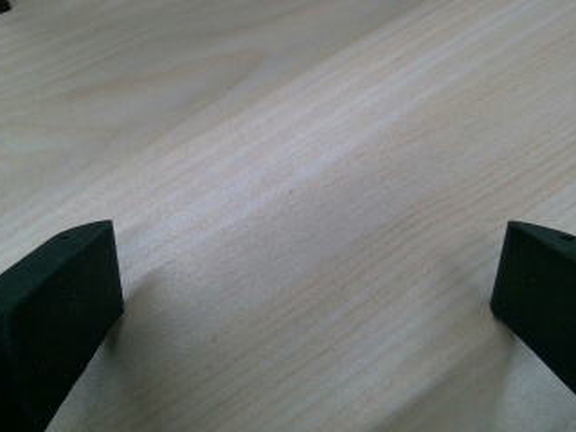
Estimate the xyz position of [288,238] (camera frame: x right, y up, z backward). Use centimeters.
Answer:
(0.0, -0.8, -13.5)

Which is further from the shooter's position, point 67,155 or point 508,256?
point 67,155

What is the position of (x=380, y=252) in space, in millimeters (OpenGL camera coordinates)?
(31, -12, -133)

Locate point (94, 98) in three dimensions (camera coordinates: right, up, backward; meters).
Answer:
(-0.083, 0.051, -0.163)

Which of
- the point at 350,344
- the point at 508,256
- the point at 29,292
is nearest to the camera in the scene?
the point at 29,292

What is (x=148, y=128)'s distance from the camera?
15.6 centimetres

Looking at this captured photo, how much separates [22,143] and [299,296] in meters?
0.126

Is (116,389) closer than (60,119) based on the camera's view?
Yes

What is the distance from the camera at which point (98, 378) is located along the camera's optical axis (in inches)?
4.39

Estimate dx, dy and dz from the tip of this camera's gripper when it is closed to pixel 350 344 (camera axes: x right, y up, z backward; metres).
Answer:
(0.014, -0.031, -0.005)

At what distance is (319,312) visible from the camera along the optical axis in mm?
123

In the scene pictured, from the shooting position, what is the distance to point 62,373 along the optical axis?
2.73 inches

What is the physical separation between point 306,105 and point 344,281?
77 millimetres

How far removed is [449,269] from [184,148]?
0.105 meters

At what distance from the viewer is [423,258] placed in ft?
0.434

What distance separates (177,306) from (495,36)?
18.4 cm

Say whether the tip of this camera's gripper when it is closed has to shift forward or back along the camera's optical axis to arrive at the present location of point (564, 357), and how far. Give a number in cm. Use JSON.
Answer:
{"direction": "back", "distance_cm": 3.2}

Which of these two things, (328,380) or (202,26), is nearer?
(328,380)

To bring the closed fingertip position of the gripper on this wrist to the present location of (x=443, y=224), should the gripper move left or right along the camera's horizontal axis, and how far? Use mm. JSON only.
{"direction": "right", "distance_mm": 50}

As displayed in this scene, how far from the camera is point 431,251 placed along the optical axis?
0.133m

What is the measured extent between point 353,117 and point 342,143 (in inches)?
0.55

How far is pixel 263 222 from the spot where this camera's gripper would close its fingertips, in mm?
27

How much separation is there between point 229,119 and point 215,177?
1.11 inches

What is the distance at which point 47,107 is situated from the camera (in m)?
0.160

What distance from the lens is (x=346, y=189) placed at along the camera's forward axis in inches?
5.67

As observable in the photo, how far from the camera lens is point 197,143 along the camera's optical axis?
0.501ft

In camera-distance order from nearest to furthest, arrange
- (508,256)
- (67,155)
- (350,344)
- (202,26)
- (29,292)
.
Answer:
(29,292)
(508,256)
(350,344)
(67,155)
(202,26)
